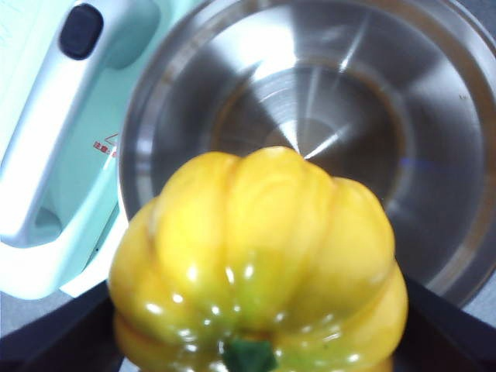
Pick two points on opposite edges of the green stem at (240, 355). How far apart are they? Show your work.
Physical size ≈ 1.0 cm
Endpoints: (222, 355), (274, 355)
Apparent size = 274 - 222 = 52 px
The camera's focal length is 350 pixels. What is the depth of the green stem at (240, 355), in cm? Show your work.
Distance from the camera = focal length * physical size / apparent size = 350 * 1.0 / 52 = 6.7 cm
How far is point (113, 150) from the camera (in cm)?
19.7
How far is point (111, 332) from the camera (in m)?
0.091
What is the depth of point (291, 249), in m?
0.068
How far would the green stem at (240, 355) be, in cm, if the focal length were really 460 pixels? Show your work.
Distance from the camera = focal length * physical size / apparent size = 460 * 1.0 / 52 = 8.8 cm
